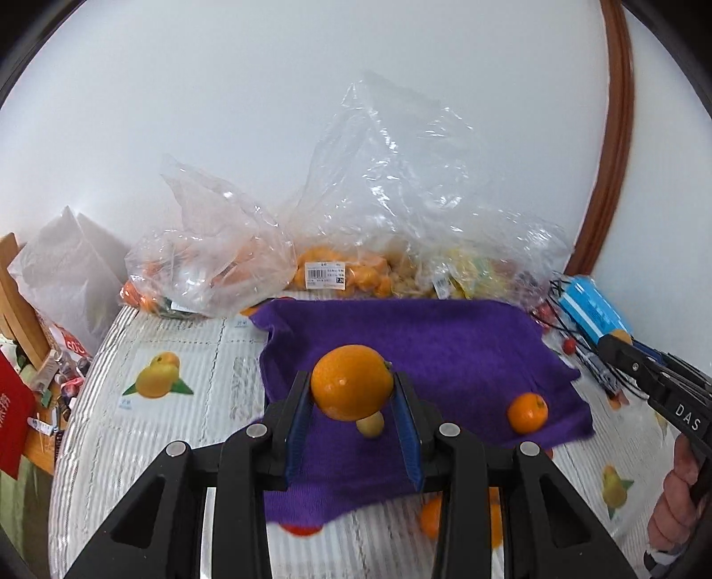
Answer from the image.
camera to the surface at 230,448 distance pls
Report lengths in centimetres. 6.6cm
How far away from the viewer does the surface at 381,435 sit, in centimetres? 22.0cm
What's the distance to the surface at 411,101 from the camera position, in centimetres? 23.6cm
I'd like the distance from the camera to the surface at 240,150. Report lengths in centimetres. 34.4cm
